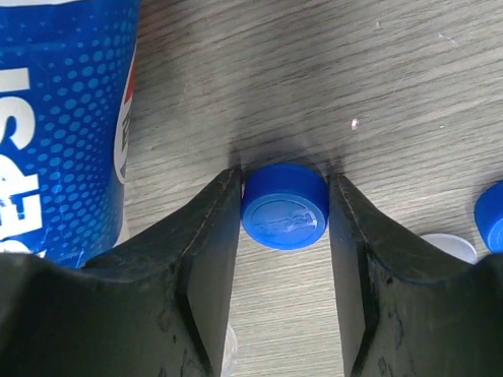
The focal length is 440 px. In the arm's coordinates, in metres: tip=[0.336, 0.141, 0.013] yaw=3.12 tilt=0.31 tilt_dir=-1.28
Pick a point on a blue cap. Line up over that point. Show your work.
Blue cap: pixel (285, 199)
Where the gripper would land: (282, 184)
Error right in the picture ≈ 0.002 m
Error up in the picture ≈ 0.002 m
Picture right, in the arm's axes = (cos(yaw), sin(yaw)) = (cos(3.12), sin(3.12)) = (-1.000, 0.022)
Picture up, in the arm's axes = (-sin(yaw), cos(yaw)) = (-0.022, -1.000)
Move = error right × picture right + error up × picture up = 0.002 × (-1.000, 0.022) + 0.002 × (-0.022, -1.000) = (-0.002, -0.002) m
Target = tip + move = (0.336, 0.141) + (-0.002, -0.002) = (0.334, 0.139) m
Length of the move = √((-0.002)² + (-0.002)²) = 0.003 m
Lined up before the move (within 0.02 m)? 0.003 < 0.02, so yes
